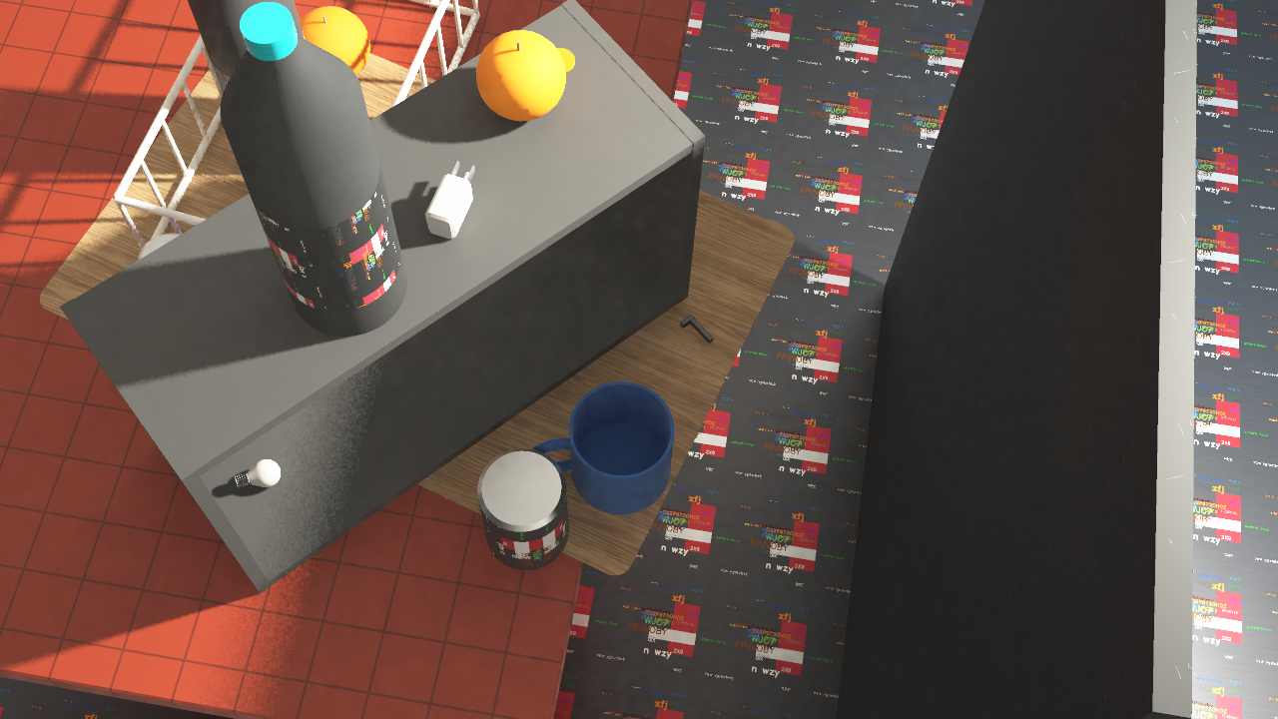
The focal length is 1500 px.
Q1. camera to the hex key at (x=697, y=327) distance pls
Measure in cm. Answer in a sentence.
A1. From the lens, the hex key at (x=697, y=327) is about 142 centimetres away.

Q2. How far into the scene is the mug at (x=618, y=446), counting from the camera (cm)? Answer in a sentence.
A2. Along the camera's viewing axis, the mug at (x=618, y=446) is 137 centimetres out.

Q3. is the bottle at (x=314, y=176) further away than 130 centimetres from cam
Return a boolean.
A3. False

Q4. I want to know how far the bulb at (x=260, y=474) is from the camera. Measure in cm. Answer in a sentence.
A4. From the lens, the bulb at (x=260, y=474) is about 132 centimetres away.

